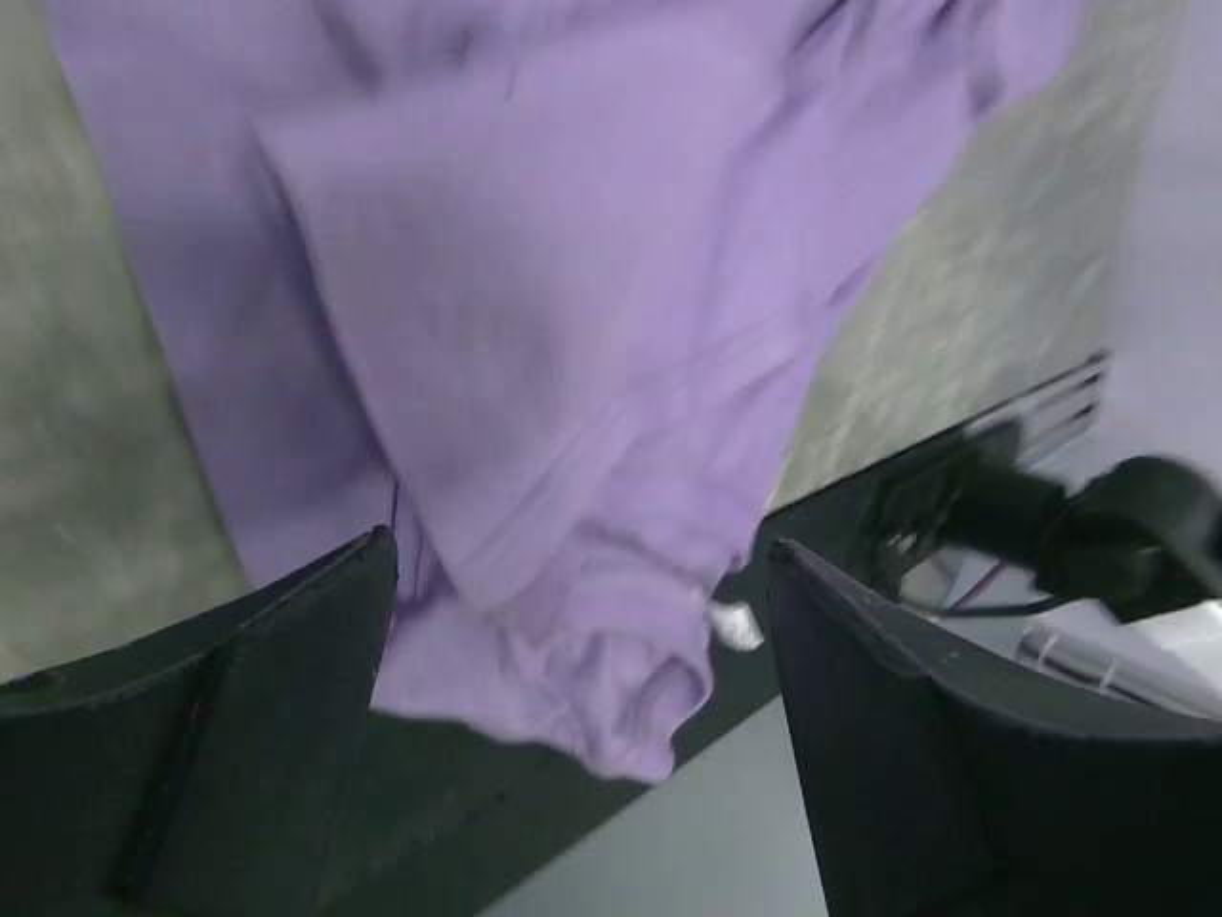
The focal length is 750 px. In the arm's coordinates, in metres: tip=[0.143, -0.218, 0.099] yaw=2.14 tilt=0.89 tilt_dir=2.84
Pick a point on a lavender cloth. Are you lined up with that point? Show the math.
Lavender cloth: at (499, 272)
Where the gripper would land if it went straight down: (411, 463)
Offset right in the image ≈ 0.027 m
Offset up in the image ≈ 0.047 m
Image right, in the arm's axes = (cos(yaw), sin(yaw)) = (cos(2.14), sin(2.14)) = (-0.539, 0.842)
Image up, in the arm's axes = (-sin(yaw), cos(yaw)) = (-0.842, -0.539)
Move = offset right × image right + offset up × image up = 0.027 × (-0.539, 0.842) + 0.047 × (-0.842, -0.539) = (-0.054, -0.003) m
Target = tip + move = (0.143, -0.218) + (-0.054, -0.003) = (0.089, -0.221) m
Distance to move = √((-0.054)² + (-0.003)²) = 0.054 m
Lined up (within 0.02 m)? 0.054 ≥ 0.02, so no
